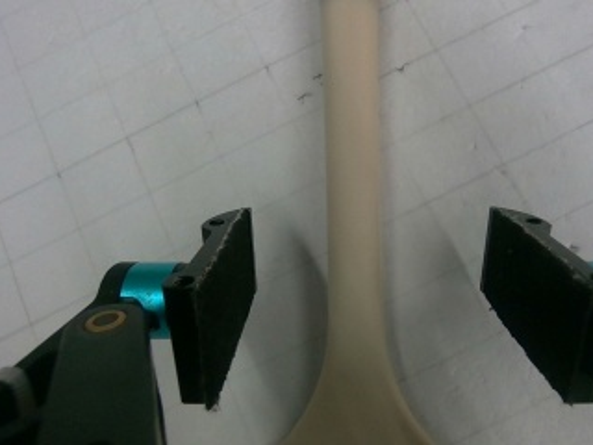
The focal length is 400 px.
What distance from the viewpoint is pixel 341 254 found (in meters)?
0.107

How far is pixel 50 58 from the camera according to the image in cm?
13.5

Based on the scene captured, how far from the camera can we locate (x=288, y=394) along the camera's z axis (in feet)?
0.354

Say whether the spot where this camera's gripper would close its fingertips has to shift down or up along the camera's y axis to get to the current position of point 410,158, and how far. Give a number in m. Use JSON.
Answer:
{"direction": "up", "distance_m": 0.024}

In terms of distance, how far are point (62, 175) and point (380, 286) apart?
0.102m

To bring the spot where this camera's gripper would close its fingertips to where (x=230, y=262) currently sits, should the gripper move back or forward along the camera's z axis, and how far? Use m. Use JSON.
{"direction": "back", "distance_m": 0.031}

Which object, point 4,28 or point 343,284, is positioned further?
point 4,28

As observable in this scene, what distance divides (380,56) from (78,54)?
9.6cm

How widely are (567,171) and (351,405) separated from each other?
8.3 cm

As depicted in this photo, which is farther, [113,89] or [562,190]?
[113,89]

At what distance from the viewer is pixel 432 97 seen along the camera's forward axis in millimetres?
112

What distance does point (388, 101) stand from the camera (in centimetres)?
11.4

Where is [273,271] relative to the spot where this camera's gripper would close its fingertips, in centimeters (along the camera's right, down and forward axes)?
(-2.4, 0.7, 0.2)

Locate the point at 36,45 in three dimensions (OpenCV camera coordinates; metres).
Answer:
(-0.084, -0.058, 0.137)

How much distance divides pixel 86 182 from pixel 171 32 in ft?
0.175

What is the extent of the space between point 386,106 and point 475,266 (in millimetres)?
51

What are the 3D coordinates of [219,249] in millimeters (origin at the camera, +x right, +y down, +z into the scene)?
(-14, 5, 75)

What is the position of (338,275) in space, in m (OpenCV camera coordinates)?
(0.011, 0.014, 0.107)

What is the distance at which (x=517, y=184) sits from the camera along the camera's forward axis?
0.105 metres

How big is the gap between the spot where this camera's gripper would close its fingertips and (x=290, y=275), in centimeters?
2.1

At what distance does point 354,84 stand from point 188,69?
0.052 m

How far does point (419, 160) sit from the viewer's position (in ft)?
0.361

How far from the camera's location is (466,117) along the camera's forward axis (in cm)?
10.9

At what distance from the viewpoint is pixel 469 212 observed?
0.106m
